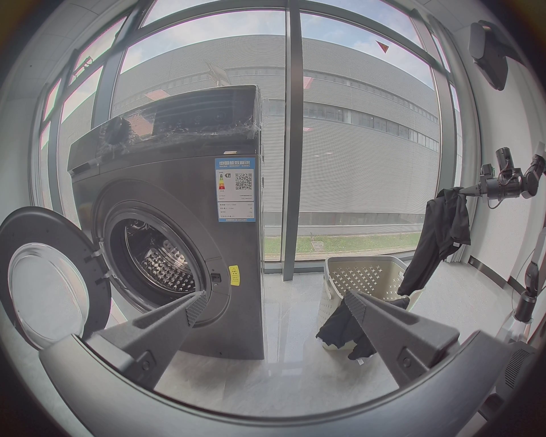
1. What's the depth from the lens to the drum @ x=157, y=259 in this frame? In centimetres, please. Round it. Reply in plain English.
It's 52 cm away.
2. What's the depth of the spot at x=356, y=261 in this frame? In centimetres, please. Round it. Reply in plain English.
It's 59 cm away.
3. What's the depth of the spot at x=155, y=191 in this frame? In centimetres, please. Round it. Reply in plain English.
It's 23 cm away.
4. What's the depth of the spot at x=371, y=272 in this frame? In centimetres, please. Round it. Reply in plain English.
It's 59 cm away.
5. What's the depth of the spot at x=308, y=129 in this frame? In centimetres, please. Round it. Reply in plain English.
It's 78 cm away.
